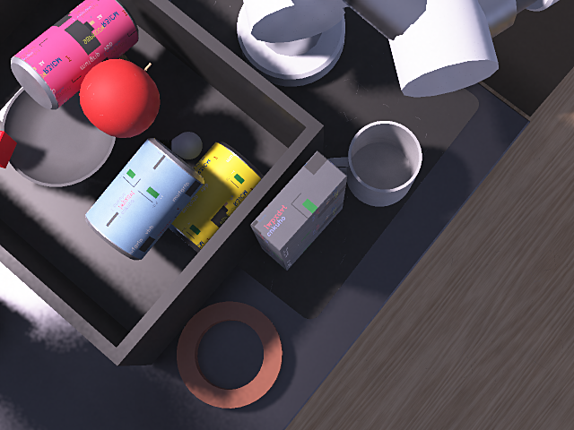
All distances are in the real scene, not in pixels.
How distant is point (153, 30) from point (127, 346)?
37.8 cm

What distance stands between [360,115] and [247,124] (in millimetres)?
133

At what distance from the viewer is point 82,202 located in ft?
3.38

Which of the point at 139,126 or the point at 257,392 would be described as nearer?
the point at 139,126

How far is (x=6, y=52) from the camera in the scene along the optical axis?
106.2cm

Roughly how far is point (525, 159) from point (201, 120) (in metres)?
1.13

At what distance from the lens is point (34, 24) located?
1.07m

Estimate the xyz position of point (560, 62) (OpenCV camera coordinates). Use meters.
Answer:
(0.511, -0.286, 1.672)

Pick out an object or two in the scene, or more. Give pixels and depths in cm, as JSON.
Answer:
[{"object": "box", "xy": [300, 210], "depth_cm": 83.5}, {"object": "mug", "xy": [381, 163], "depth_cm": 102.3}]

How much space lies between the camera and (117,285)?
3.322ft

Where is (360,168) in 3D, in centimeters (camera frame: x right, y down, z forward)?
(8.5, -5.3, 102.3)

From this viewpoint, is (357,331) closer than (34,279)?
No

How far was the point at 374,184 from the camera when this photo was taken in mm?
1020

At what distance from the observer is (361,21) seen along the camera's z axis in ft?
3.46

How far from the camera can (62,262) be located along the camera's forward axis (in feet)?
3.34

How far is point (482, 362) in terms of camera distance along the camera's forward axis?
1907 millimetres

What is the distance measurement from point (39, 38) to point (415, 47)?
0.37 meters

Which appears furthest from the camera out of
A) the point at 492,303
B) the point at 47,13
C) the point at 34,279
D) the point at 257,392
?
the point at 492,303
